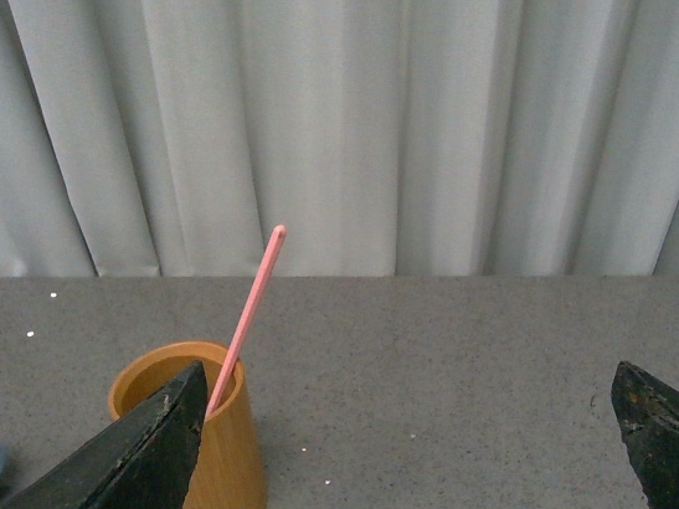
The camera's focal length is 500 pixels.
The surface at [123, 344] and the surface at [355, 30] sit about 16.3 inches from each other.
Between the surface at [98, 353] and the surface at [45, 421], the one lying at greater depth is the surface at [98, 353].
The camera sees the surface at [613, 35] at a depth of 20.1 inches.
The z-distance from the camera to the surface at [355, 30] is 19.8 inches.
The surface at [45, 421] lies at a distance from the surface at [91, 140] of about 11.6 inches.
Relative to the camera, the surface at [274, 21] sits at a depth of 20.6 inches.
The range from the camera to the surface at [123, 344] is 21.4 inches.
